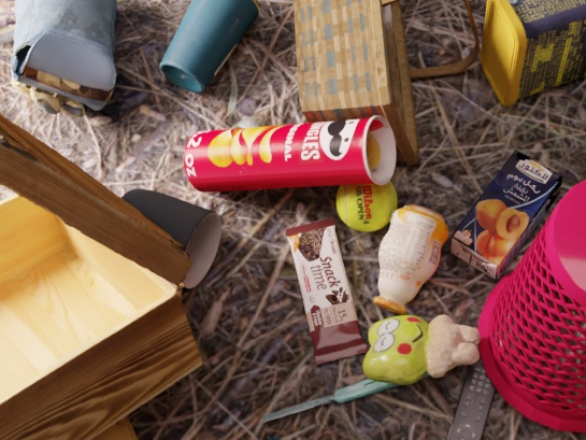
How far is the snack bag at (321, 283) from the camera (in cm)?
102.9
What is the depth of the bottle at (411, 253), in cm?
101.2
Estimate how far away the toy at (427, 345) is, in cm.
96.2
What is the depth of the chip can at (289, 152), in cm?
103.2
